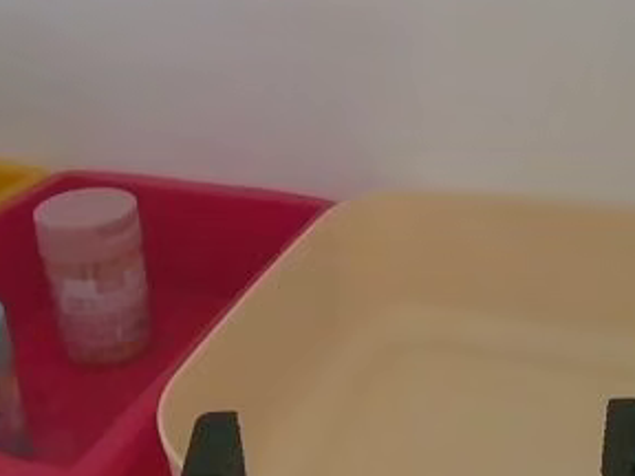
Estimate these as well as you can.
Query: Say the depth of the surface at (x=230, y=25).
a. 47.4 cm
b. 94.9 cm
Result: a. 47.4 cm
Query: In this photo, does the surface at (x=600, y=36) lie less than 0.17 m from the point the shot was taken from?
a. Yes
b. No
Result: b. No
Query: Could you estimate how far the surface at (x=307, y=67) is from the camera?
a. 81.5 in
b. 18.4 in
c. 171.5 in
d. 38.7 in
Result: b. 18.4 in
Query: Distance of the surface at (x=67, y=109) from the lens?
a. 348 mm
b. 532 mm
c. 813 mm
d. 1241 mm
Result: b. 532 mm
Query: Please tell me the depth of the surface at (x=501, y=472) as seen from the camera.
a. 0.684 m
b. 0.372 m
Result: b. 0.372 m
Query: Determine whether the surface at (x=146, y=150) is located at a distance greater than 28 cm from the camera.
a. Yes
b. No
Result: a. Yes
